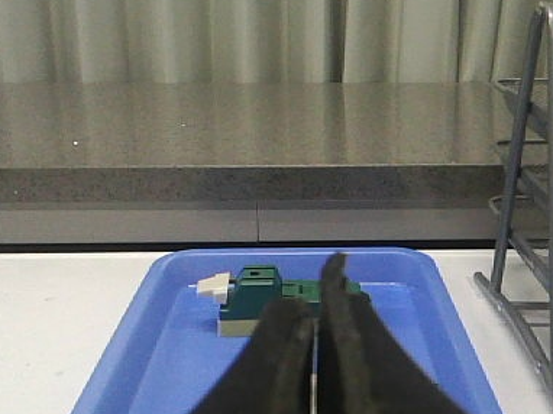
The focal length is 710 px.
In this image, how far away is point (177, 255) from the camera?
0.683 metres

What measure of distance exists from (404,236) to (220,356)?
291 millimetres

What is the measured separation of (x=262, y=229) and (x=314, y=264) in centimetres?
11.2

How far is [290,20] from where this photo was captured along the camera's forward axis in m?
1.271

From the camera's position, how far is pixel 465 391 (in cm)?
46.6

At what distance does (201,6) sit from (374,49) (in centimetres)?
32.1

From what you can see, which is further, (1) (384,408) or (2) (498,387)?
(2) (498,387)

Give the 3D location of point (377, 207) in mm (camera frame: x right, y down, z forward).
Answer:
(108, 1, 759)

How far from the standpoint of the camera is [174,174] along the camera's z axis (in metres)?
0.755

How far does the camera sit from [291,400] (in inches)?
3.41

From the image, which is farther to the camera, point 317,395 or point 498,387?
point 498,387

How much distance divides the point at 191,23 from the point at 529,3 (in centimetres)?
59.5

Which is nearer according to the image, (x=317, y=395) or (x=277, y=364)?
(x=277, y=364)

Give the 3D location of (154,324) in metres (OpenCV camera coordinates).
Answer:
(-0.100, 0.096, 0.593)

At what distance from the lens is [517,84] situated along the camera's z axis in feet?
2.162

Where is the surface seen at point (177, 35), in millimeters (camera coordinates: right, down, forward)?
(-175, -304, 1258)

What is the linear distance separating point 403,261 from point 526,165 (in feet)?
0.523

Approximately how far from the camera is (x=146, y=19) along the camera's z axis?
4.166 ft

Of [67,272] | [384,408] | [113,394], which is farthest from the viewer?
[67,272]

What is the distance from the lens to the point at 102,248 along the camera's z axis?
795 millimetres

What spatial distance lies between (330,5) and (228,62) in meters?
0.214

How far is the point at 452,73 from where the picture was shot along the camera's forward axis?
1.261 meters

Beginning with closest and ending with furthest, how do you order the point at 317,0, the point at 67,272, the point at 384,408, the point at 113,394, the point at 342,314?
1. the point at 384,408
2. the point at 342,314
3. the point at 113,394
4. the point at 67,272
5. the point at 317,0
